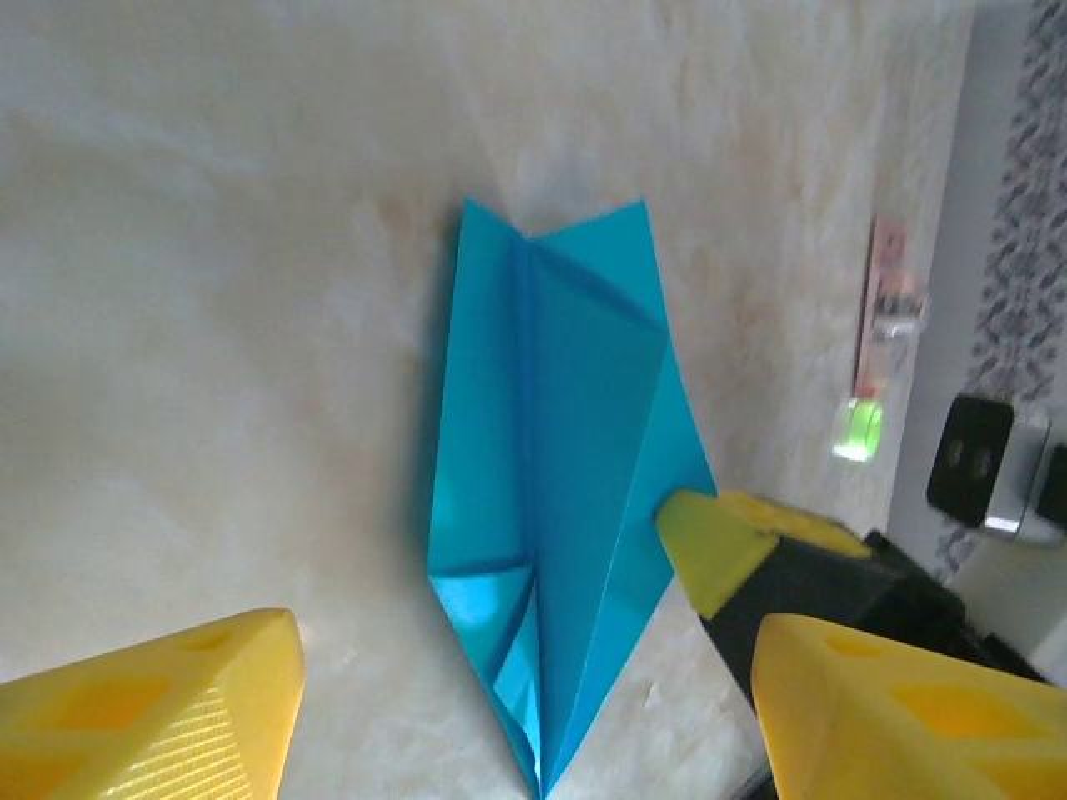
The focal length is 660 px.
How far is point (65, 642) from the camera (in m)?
0.12
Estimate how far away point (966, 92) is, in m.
0.70
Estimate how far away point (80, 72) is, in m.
0.11
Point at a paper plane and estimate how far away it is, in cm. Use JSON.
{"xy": [561, 484], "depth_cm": 18.5}
